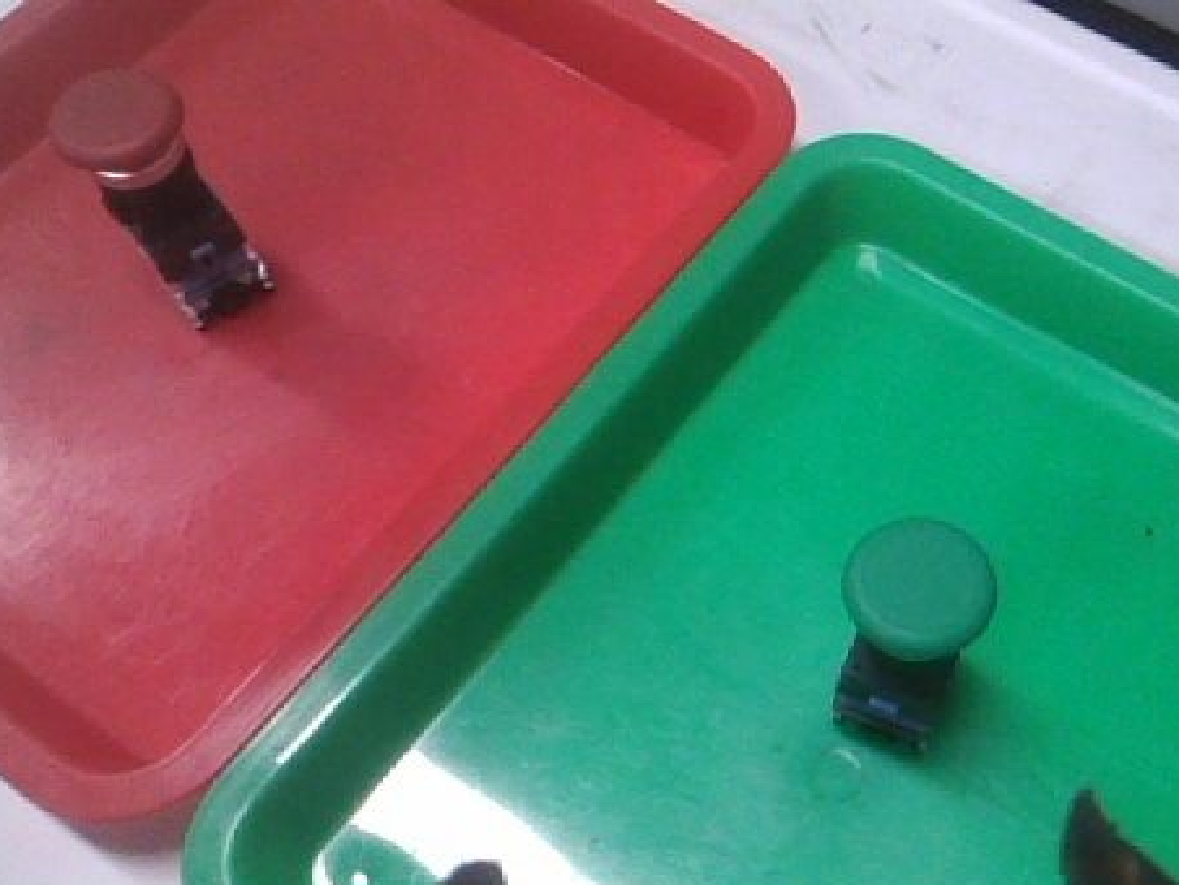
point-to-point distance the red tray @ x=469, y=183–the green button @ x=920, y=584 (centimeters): 25.0
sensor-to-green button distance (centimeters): 31.3
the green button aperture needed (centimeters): 3.7
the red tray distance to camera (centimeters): 45.9
